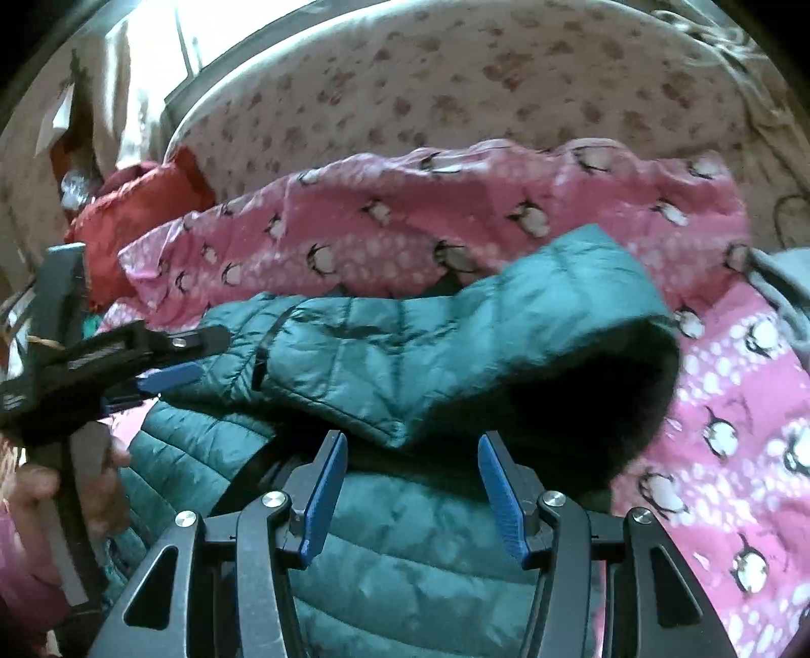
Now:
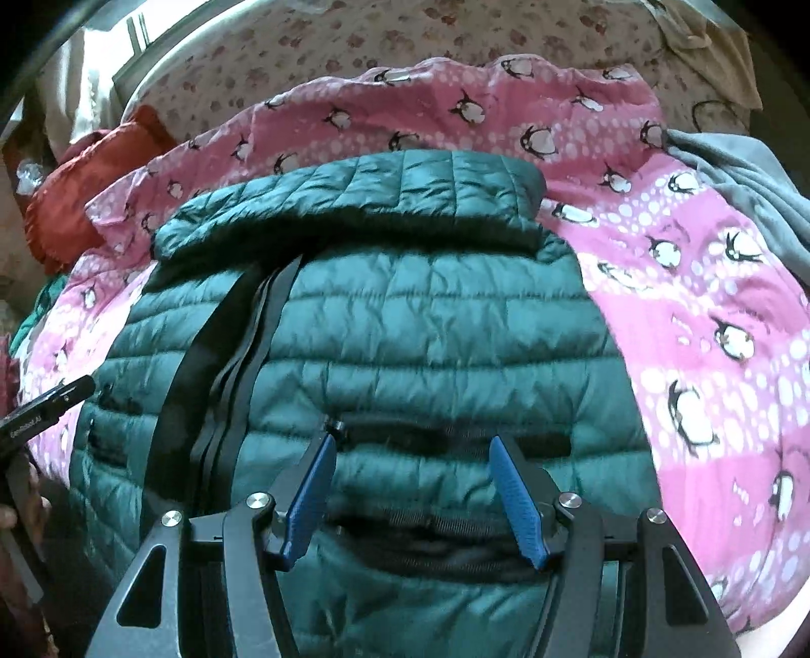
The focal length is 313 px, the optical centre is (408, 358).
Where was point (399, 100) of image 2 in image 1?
[446, 198]
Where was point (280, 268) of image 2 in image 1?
[281, 461]
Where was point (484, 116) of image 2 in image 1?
[548, 227]
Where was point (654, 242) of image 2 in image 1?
[714, 418]
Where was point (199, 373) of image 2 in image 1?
hidden
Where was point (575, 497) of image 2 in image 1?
on the gripper
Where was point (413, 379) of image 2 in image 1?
[384, 649]
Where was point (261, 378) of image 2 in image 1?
hidden
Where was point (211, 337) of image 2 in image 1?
hidden
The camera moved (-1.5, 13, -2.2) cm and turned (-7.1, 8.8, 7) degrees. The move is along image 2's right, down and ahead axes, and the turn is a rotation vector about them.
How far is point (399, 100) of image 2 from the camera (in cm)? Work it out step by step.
Same point in image 1: (446, 198)
Lens distortion: too large to triangulate
Depth by eye ~ 31.9 cm
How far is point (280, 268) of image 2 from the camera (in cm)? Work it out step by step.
Same point in image 1: (281, 461)
Lens distortion: too large to triangulate
Depth by eye ~ 21.7 cm
